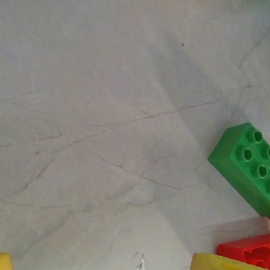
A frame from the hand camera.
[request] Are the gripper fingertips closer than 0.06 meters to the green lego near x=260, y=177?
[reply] no
